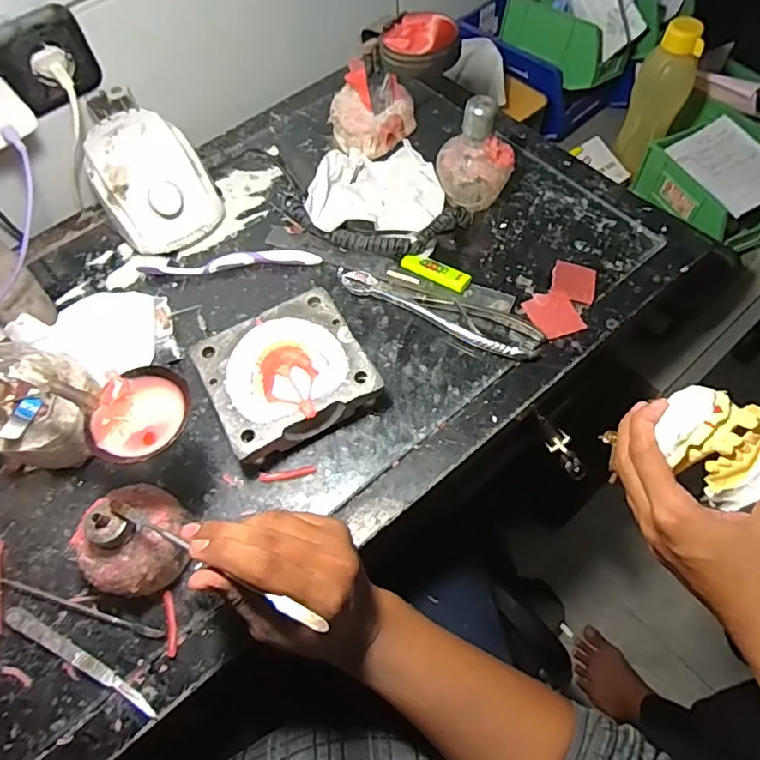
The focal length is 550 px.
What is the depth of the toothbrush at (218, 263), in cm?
55.8
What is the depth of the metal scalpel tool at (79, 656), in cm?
38.9
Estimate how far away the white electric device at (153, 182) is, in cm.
57.0
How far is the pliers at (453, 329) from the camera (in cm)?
52.0
